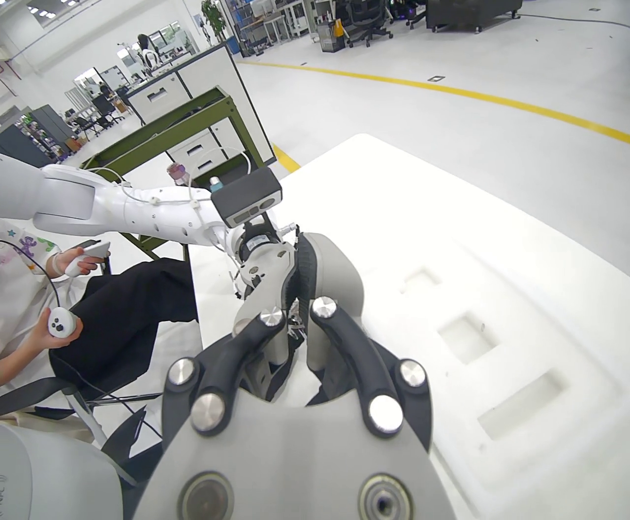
Prompt: Can you measure the spot at pixel (269,117) to the spot at pixel (96,109) in feet?
Response: approx. 14.6 feet

Prompt: From where this photo was taken, how far away is the spot at pixel (96,109) in feet?
Response: approx. 15.2 feet

Prompt: Distance from camera to the spot at pixel (430,150): does it exceed 2.3 feet?
Response: yes

